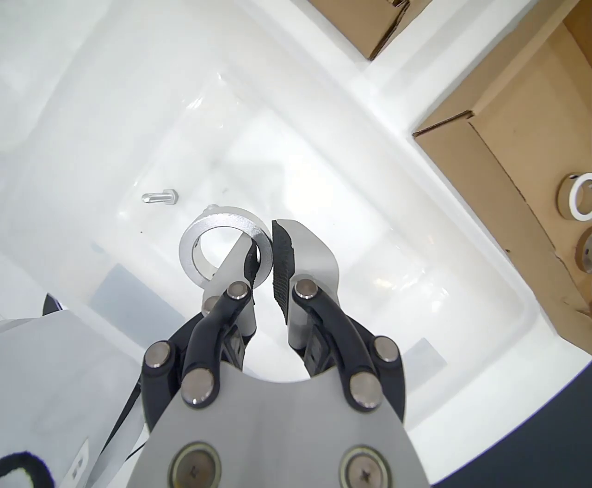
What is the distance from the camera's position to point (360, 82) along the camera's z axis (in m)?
0.184

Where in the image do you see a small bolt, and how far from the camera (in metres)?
[160,198], 0.185 metres

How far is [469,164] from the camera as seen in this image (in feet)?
0.512

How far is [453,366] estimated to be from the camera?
246 millimetres

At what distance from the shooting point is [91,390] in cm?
21.9

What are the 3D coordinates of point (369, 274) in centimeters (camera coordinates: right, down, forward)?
(8.7, 3.8, 22.2)

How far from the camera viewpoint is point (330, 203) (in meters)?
0.206

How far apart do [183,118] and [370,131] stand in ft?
0.536

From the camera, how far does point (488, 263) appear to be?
0.220 meters

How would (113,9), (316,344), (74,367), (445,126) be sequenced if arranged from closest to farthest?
1. (316,344)
2. (445,126)
3. (113,9)
4. (74,367)

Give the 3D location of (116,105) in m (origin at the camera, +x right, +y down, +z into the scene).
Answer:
(-0.146, -0.116, 0.189)

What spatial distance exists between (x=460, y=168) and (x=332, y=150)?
10.5 cm

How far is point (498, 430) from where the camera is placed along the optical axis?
0.886 feet

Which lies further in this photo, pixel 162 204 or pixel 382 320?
pixel 382 320

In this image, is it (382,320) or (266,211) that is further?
(382,320)

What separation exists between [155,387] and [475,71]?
0.295 m

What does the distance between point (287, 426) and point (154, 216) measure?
0.690ft

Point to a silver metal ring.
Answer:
[209, 240]

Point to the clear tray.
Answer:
(416, 296)

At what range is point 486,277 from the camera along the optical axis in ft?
0.732
